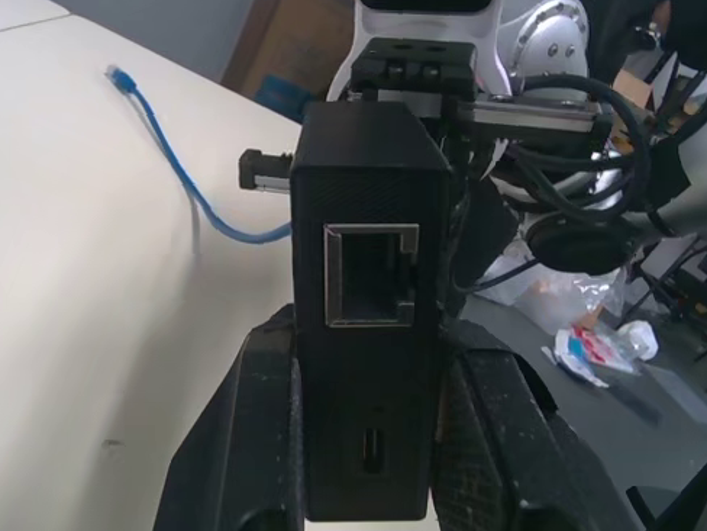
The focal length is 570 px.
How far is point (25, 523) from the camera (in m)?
0.174
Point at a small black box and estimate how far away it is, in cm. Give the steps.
Pixel: (370, 171)
Opposite edges: (296, 311), (439, 311)
Size in the image = 439 - 296 = 143 px
Real size ~ 2.0 cm
Depth = focal length * real size / size in the image = 570 * 2.0 / 143 = 8.0 cm
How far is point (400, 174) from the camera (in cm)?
7.6
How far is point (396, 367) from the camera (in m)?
0.081
